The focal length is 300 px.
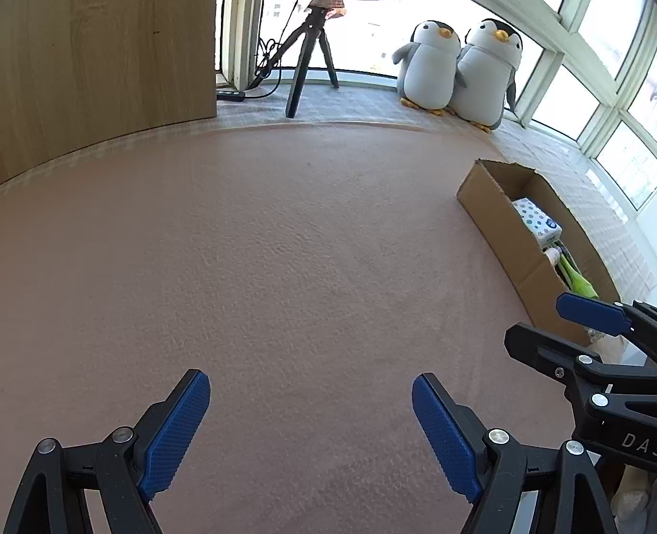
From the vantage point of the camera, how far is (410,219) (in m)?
0.329

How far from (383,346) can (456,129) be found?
53.3 centimetres

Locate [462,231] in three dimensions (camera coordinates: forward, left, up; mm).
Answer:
(340, -165, 46)

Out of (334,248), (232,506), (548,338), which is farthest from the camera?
(334,248)

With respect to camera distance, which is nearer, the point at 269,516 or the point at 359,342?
the point at 269,516

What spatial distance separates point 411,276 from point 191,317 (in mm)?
200

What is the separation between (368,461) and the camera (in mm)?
178

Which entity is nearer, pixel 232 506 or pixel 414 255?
pixel 232 506

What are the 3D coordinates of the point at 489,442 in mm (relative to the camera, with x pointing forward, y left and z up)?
(64, -46, -48)

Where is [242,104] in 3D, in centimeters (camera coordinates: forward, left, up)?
(42.2, 13.4, 26.7)

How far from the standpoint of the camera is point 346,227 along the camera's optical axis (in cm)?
29.9

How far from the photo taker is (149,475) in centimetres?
5.1

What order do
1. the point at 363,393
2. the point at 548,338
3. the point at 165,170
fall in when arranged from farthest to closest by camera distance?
1. the point at 165,170
2. the point at 363,393
3. the point at 548,338

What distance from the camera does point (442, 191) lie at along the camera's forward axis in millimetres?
380

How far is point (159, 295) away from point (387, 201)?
259 mm

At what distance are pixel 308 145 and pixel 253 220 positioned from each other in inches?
6.25

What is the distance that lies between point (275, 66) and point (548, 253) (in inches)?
22.27

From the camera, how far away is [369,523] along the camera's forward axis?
0.150 meters

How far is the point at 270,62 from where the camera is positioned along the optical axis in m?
0.419

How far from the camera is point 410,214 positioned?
333mm

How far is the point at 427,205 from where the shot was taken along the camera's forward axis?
0.351m

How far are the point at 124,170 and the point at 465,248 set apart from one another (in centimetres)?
42.3

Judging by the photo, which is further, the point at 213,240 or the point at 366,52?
the point at 366,52
